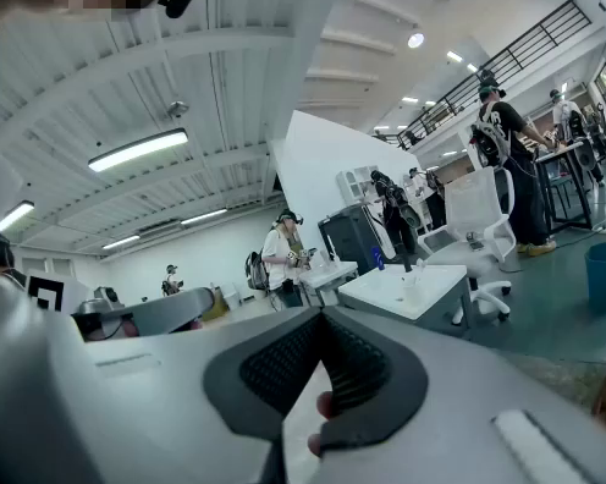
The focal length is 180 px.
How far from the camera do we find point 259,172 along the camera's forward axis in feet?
12.320

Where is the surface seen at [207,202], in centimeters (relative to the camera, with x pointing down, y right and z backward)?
(-87.3, -225.8, -405.1)

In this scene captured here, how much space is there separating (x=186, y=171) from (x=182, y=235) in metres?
2.496

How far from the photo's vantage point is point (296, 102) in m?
1.666

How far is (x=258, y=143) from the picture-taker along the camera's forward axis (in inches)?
104.68

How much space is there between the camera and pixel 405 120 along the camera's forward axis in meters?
5.698

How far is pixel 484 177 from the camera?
0.791 m

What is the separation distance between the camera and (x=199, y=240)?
4496 millimetres

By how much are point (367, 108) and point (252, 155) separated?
6.190m

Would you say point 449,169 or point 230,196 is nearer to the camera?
point 230,196

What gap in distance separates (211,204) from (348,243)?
3527 millimetres

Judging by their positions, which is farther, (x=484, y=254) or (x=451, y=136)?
(x=451, y=136)

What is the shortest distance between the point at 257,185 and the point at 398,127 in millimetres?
6125

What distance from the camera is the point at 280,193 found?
15.239 feet

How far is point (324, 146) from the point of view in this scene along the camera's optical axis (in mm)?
3442

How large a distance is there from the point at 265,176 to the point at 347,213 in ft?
7.187

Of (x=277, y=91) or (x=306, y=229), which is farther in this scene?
(x=306, y=229)

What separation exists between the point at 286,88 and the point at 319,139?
216.7 centimetres

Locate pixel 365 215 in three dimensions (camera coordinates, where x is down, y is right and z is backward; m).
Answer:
(-0.307, 0.754, -2.111)

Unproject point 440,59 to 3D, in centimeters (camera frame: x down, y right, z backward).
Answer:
(-536.2, 402.4, -294.9)

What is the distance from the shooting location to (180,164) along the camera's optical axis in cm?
241.1

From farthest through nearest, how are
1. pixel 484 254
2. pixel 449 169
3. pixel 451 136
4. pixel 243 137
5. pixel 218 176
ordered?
pixel 449 169
pixel 451 136
pixel 218 176
pixel 243 137
pixel 484 254

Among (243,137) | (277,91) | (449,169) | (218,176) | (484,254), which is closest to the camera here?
(484,254)
